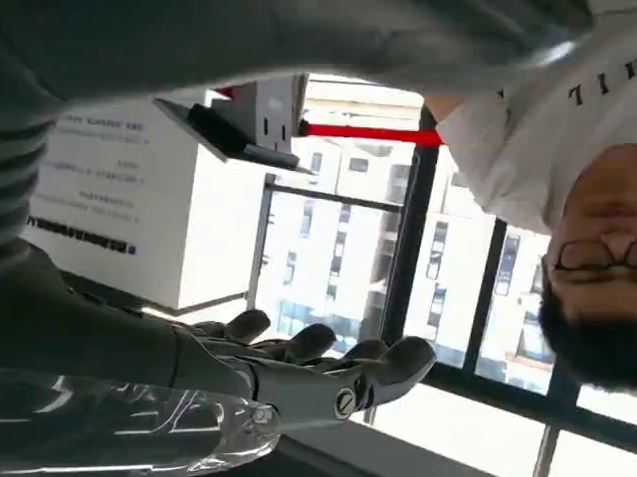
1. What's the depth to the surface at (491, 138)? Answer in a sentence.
In this image, the depth of the surface at (491, 138) is roughly 72.6 cm.
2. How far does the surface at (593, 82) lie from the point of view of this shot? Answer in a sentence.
Measured from the camera, the surface at (593, 82) is 66.9 cm away.
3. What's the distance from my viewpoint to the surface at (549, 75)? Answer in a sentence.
The camera is separated from the surface at (549, 75) by 69.1 cm.
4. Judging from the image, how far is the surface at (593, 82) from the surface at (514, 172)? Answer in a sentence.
The 3D distance between the surface at (593, 82) and the surface at (514, 172) comes to 17.4 cm.
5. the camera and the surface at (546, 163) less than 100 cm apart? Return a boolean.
true
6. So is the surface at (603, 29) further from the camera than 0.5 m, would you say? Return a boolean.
true
